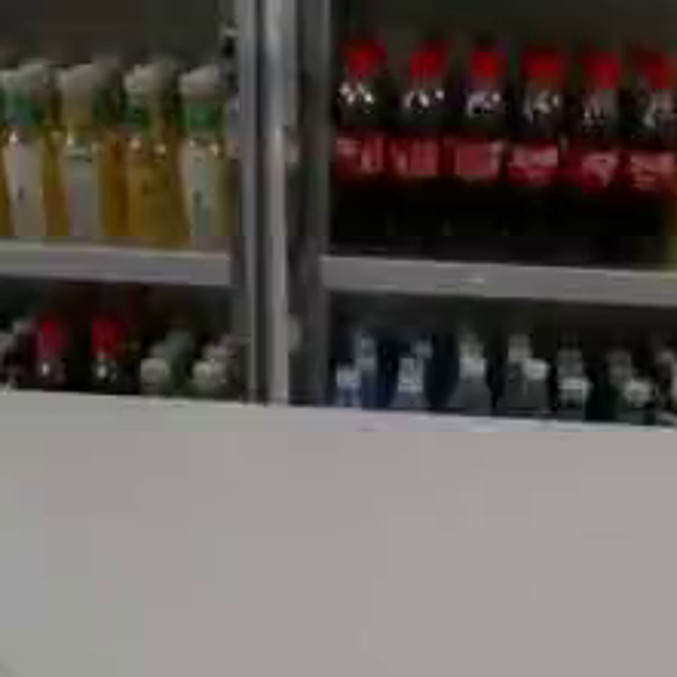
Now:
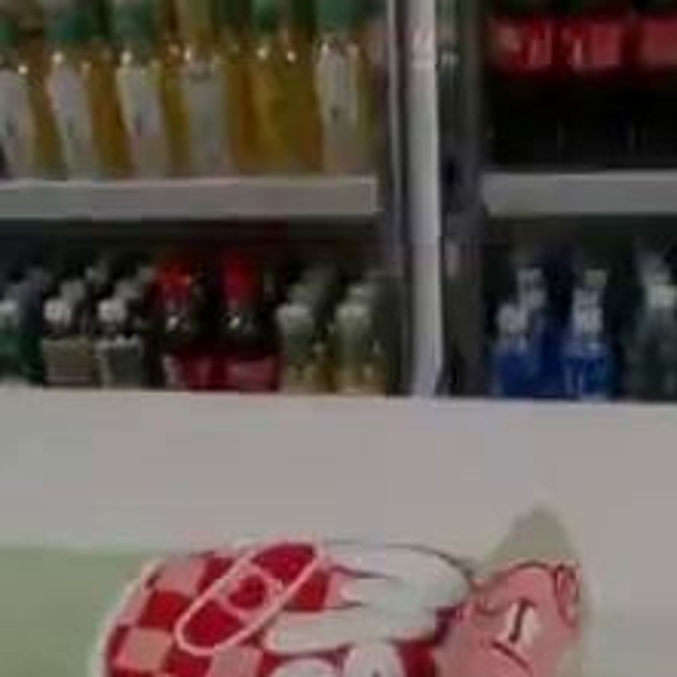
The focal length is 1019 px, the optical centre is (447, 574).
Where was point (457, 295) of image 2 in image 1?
[303, 358]
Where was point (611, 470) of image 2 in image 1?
[371, 450]
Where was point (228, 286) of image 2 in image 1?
[96, 340]
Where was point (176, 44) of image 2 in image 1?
[58, 130]
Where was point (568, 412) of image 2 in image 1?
[349, 416]
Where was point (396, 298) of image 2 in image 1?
[247, 358]
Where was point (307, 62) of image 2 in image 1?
[175, 154]
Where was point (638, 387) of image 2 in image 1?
hidden
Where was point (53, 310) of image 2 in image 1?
out of view
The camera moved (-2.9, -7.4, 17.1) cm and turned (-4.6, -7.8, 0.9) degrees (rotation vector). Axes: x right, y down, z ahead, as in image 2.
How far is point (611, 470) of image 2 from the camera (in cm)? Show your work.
Same point in image 1: (371, 450)
Lens distortion: small
Corrected for the turn = (371, 450) rotated by (4.6, 7.8, -0.9) degrees = (507, 366)
Disparity in x = 507 - 611 = -104 px
Pixels from centre = 507 - 447 = 60 px
Depth = (focal length · move right - pixels from centre · move ahead) / disparity = (1019 · (-2.9) - 60 · 17.1) / (-104) = (-2955.1 - 1026) / (-104) = -3981.1 / (-104) = 38.3 cm
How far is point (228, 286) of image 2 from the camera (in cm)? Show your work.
Same point in image 1: (96, 340)
Lens distortion: small
Corrected for the turn = (96, 340) rotated by (4.6, 7.8, -0.9) degrees = (235, 267)
Disparity in y = 267 - 286 = -19 px
Pixels from centre = 267 - 574 = -307 px
Depth = (focal length · move down - pixels from centre · move ahead) / disparity = (1019 · (-7.4) - (-307) · 17.1) / (-19) = (-7540.6 - (-5249.7)) / (-19) = -2290.9 / (-19) = 120.6 cm
